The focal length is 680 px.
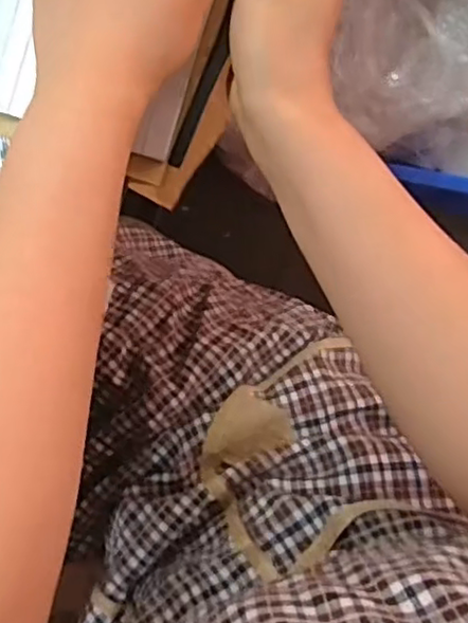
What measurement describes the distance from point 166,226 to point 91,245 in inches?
24.53

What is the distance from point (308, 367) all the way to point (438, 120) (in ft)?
1.432

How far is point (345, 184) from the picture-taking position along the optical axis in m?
0.295

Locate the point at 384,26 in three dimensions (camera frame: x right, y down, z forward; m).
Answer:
(0.164, -0.311, 0.731)

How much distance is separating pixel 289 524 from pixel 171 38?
248 millimetres

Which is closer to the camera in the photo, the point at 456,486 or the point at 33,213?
the point at 33,213

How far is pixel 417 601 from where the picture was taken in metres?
0.235

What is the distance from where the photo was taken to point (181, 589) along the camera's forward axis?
0.379m

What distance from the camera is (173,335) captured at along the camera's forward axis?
0.451m

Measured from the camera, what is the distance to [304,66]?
0.946ft

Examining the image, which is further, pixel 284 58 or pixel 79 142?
pixel 284 58

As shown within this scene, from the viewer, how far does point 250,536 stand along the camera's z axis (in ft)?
1.229

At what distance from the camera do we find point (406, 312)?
29.9 cm

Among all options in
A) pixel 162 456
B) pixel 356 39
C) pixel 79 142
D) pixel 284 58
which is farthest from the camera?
pixel 356 39

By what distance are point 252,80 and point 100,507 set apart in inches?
10.64

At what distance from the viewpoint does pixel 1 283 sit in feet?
0.766

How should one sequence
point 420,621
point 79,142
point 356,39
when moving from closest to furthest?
point 420,621, point 79,142, point 356,39

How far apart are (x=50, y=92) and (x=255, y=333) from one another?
0.233m

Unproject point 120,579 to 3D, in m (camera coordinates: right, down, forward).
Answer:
(-0.065, 0.146, 0.398)

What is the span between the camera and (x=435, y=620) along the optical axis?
226 millimetres

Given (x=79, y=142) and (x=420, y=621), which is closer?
(x=420, y=621)

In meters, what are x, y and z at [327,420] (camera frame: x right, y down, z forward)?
(0.053, 0.062, 0.427)

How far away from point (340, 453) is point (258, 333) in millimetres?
89
